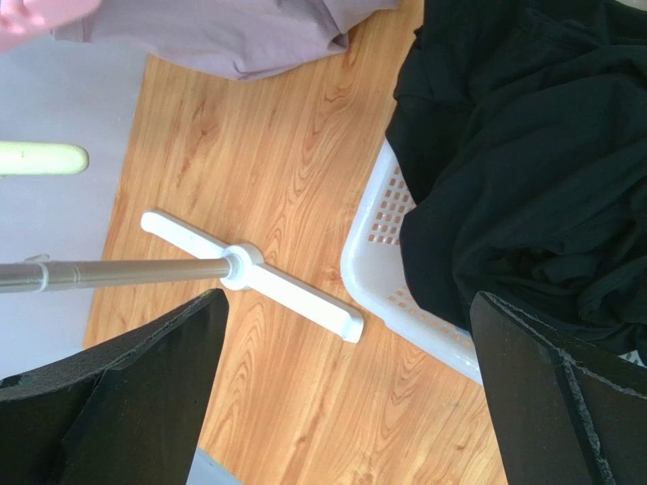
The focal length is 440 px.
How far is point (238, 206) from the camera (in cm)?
57.6
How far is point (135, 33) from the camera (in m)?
0.411
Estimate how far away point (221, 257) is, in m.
0.554
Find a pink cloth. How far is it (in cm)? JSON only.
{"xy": [238, 39], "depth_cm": 43.3}
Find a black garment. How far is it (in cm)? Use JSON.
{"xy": [565, 137], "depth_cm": 26.1}
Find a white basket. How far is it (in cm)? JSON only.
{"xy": [373, 273], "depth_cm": 38.7}
